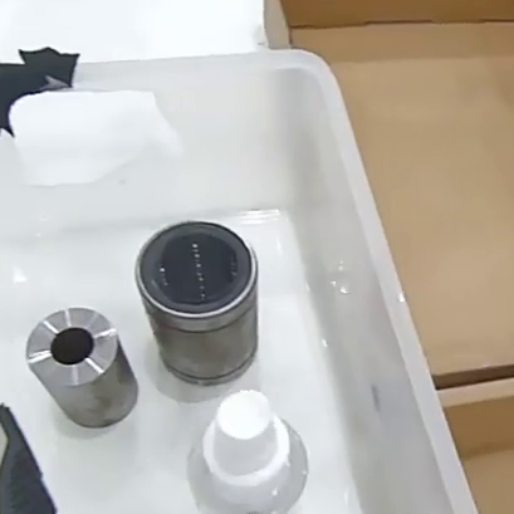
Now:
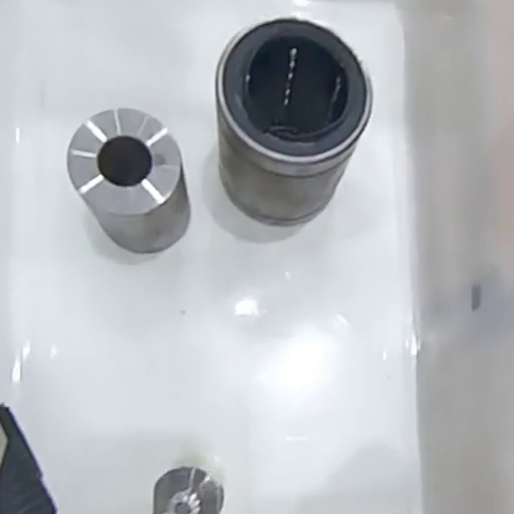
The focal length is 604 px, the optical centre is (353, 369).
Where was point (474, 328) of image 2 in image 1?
[383, 427]
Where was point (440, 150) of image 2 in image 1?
[335, 301]
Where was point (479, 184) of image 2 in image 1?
[358, 311]
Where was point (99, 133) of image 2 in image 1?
[52, 328]
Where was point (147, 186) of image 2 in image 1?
[90, 362]
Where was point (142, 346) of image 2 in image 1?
[104, 508]
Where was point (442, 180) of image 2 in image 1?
[341, 322]
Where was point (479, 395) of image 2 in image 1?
[397, 480]
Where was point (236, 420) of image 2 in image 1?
out of view
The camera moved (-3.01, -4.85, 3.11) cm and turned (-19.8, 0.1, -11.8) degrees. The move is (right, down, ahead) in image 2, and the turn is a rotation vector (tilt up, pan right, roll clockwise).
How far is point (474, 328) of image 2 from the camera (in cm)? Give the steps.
In image 1: (383, 427)
Lens distortion: small
With the camera's turn undone = (383, 427) rotated by (19.8, -0.1, 11.8) degrees = (392, 221)
Parallax in y = 221 - 328 = -107 px
Pixels from centre = 221 - 369 = -148 px
Depth = (focal length × move down - pixels from centre × move ahead) / parallax = (604 × (-4.85) - (-148) × 3.11) / (-107) = (-2929.4 - (-460.28)) / (-107) = -2469.12 / (-107) = 23.1 cm
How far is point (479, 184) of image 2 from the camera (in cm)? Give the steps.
In image 1: (358, 311)
Lens distortion: small
With the camera's turn undone = (358, 311) rotated by (19.8, -0.1, 11.8) degrees = (393, 88)
Parallax in y = 88 - 184 = -96 px
Pixels from centre = 88 - 369 = -281 px
Depth = (focal length × move down - pixels from centre × move ahead) / parallax = (604 × (-4.85) - (-281) × 3.11) / (-96) = (-2929.4 - (-873.91)) / (-96) = -2055.49 / (-96) = 21.4 cm
